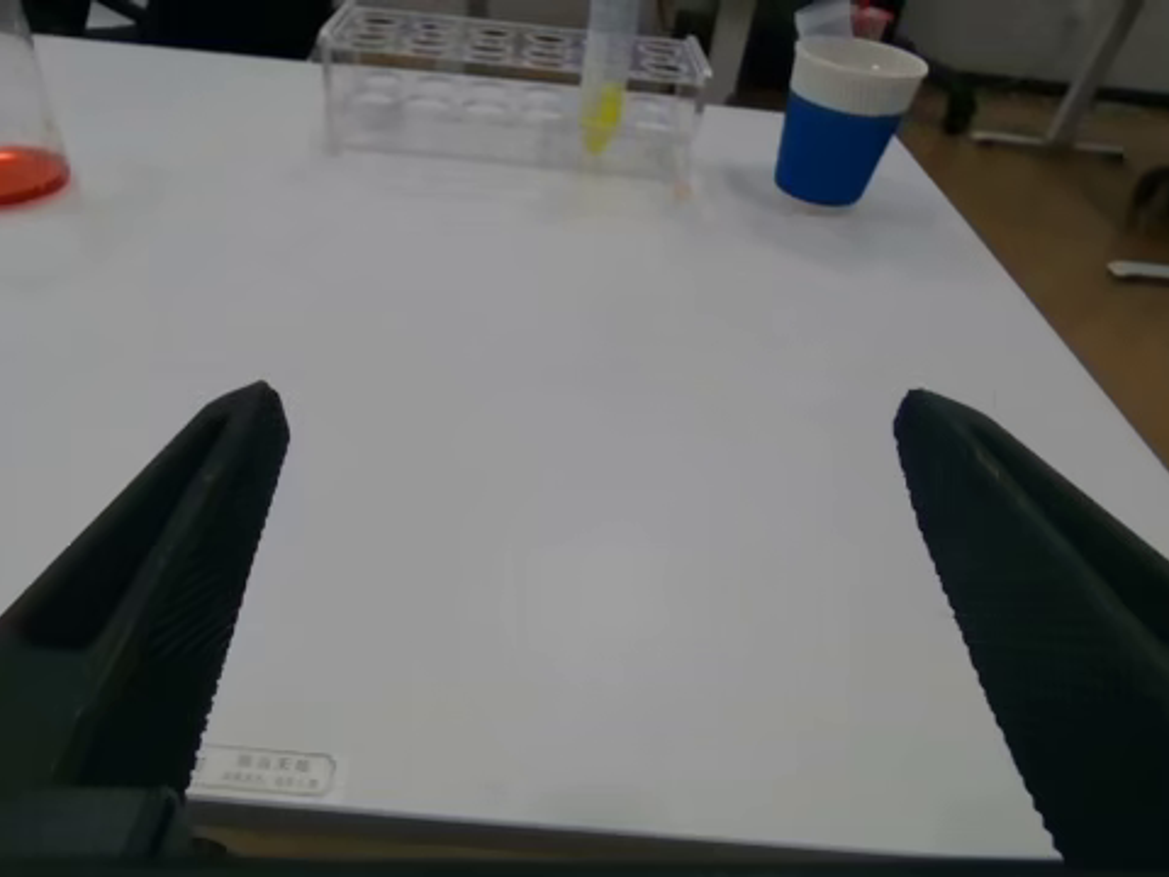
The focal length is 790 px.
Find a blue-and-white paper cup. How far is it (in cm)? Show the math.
Pixel: (856, 74)
Opposite edges: (787, 114), (896, 131)
Apparent size = √((896 − 787)² + (131 − 114)²) = 110 px
Actual size ≈ 6.5 cm
Depth = focal length × actual size / apparent size = 790 × 6.5 / 110 = 46.7 cm
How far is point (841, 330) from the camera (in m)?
0.42
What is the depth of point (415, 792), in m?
0.22
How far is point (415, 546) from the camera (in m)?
0.28
